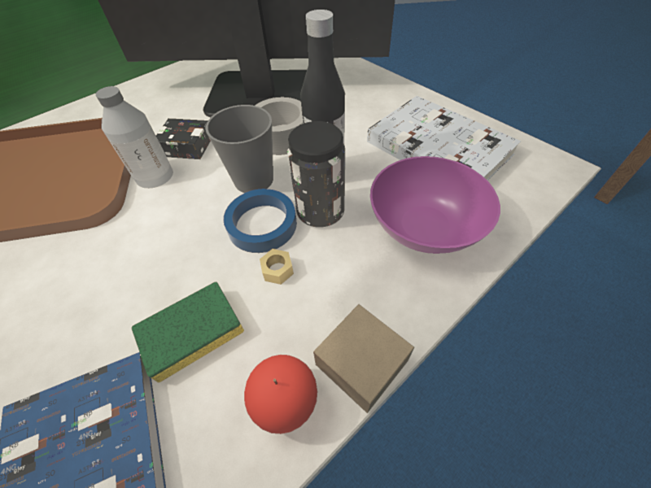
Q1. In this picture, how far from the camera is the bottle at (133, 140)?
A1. 19.4 in or so.

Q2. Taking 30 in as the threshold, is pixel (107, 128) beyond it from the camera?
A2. nope

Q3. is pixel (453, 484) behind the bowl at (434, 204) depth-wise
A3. yep

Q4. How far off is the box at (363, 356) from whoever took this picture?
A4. Depth: 13.4 in.

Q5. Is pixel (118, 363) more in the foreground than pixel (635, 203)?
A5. yep

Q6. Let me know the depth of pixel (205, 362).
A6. 15.3 in or so.

